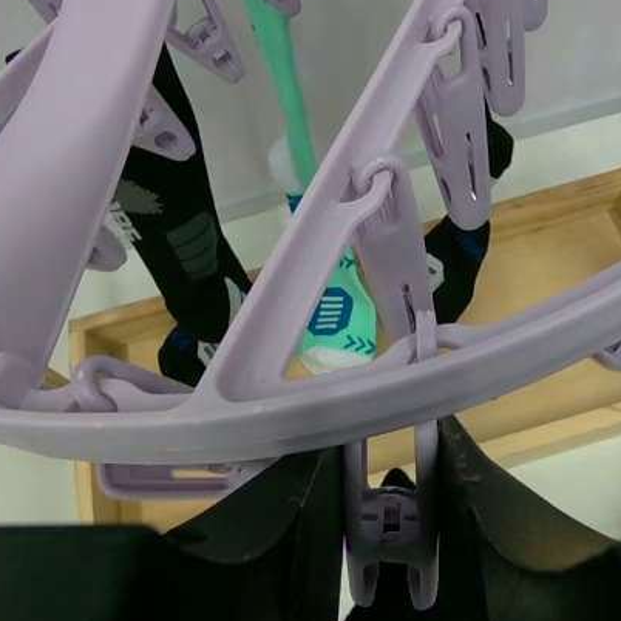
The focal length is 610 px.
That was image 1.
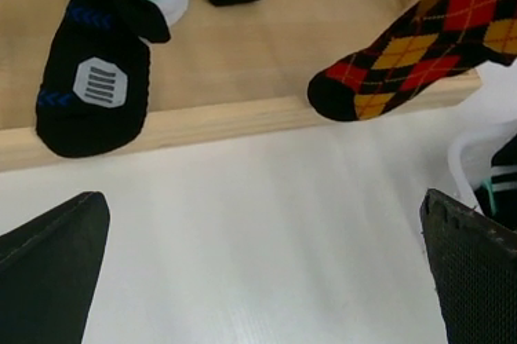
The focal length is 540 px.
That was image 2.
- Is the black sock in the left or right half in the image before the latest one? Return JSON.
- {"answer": "left"}
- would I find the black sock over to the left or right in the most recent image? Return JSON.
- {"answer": "left"}
